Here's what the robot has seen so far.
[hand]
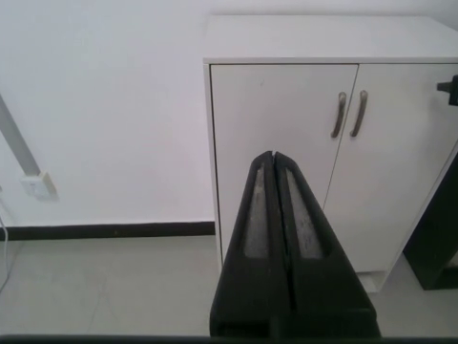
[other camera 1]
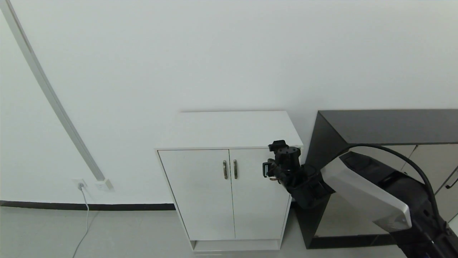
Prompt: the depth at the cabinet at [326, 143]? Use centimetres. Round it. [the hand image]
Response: 62 centimetres

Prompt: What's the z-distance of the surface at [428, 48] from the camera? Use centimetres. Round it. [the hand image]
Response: 54 centimetres

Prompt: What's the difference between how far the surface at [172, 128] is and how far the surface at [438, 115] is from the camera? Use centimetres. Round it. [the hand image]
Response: 33 centimetres

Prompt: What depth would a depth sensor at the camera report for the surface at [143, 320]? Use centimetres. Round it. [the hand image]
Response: 97 centimetres

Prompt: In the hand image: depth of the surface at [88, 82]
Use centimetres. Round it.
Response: 83 centimetres

